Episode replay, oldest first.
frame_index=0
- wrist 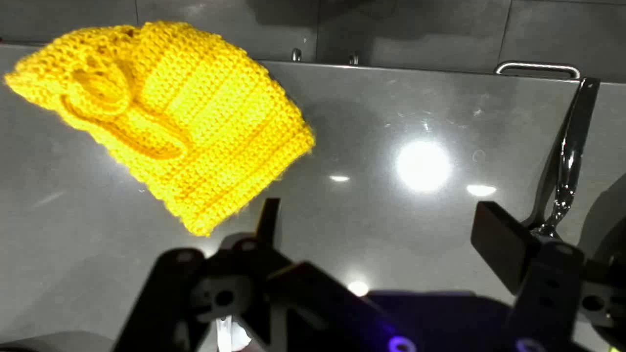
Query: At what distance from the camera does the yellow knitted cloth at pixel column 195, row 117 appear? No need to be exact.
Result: about 34 centimeters
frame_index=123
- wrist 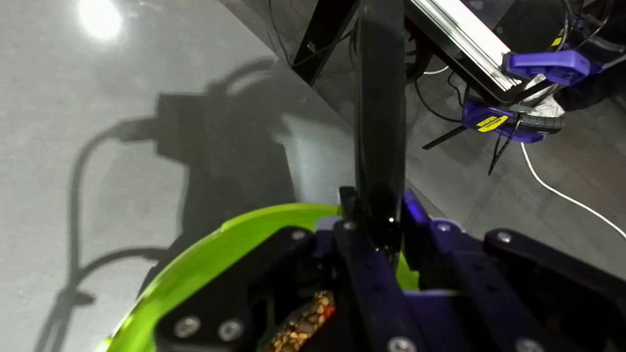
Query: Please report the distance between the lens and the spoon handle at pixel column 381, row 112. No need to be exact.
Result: about 15 centimeters
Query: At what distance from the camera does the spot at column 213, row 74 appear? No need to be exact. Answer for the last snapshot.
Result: about 28 centimeters
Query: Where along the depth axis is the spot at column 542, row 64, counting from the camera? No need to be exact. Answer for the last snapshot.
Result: about 38 centimeters
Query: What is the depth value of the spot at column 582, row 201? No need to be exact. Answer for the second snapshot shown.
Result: about 146 centimeters
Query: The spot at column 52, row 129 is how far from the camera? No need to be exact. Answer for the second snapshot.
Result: about 24 centimeters
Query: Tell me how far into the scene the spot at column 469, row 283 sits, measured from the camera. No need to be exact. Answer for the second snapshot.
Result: about 9 centimeters
